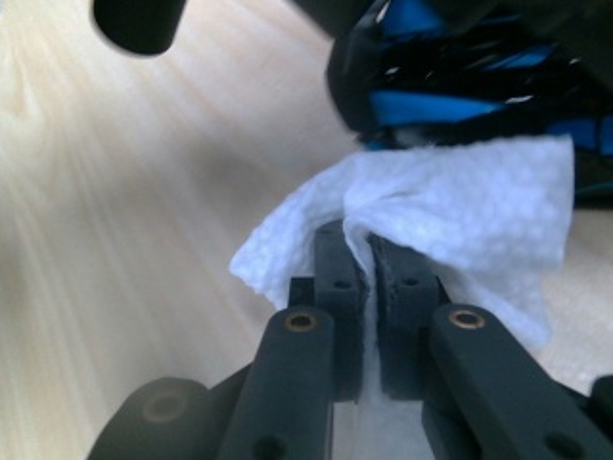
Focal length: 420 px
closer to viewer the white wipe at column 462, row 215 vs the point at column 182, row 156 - the white wipe at column 462, row 215
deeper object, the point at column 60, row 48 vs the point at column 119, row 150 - the point at column 60, row 48
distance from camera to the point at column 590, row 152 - 0.09 m
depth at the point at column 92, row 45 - 0.23 m
